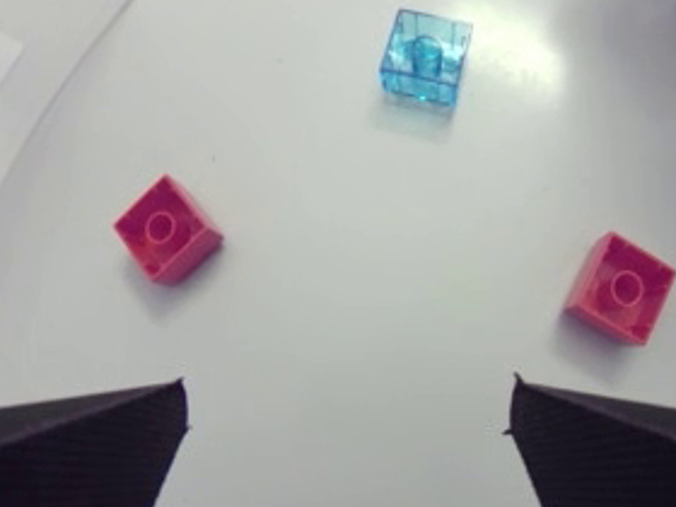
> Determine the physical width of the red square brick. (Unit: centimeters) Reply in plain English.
The estimated width of the red square brick is 3.8 centimeters.
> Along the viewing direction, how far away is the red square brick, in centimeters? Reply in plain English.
The camera depth at the red square brick is 21.7 centimeters.
